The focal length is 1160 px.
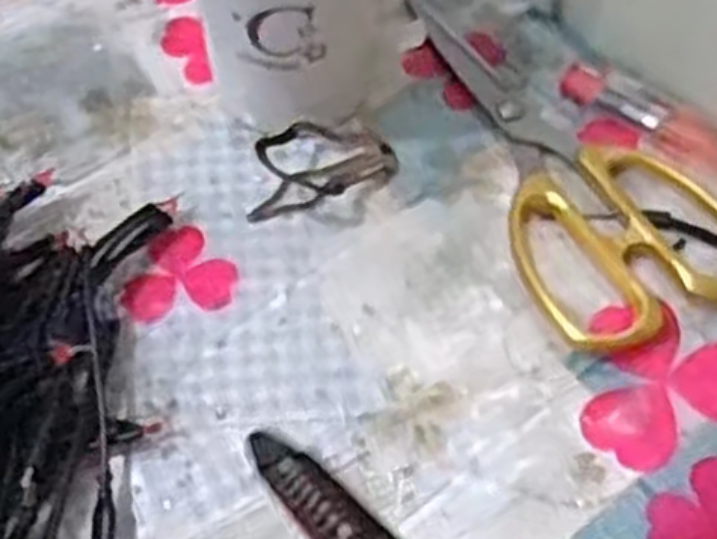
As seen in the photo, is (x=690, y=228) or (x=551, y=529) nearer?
(x=551, y=529)

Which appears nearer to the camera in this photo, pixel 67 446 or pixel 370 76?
pixel 67 446

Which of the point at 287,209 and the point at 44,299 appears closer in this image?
the point at 44,299

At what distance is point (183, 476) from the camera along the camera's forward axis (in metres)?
0.39

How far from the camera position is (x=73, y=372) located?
0.39 m

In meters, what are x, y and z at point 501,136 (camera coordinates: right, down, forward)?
(0.057, -0.053, 0.462)

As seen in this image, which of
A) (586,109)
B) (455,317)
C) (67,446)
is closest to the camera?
(67,446)

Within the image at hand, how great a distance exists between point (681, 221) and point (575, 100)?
0.07 m

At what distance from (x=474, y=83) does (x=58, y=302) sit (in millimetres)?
190

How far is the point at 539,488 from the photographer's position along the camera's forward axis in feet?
1.30

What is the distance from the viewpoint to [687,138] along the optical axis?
455 mm

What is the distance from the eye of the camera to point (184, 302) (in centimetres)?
42.6

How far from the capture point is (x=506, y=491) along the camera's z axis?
1.294ft

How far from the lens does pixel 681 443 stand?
1.317 feet

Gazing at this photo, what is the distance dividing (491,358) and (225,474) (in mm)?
102

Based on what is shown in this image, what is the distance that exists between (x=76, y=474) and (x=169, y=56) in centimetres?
18.8

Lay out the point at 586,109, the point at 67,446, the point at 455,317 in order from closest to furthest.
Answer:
the point at 67,446, the point at 455,317, the point at 586,109

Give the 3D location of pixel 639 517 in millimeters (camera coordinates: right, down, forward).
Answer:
(92, 81, 389)

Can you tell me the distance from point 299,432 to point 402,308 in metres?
0.06

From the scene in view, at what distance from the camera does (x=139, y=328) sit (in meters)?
0.42

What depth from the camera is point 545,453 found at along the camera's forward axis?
402 millimetres

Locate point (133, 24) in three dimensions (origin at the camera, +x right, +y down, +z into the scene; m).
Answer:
(-0.096, -0.105, 0.492)

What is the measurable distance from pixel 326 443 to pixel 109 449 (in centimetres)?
7.3
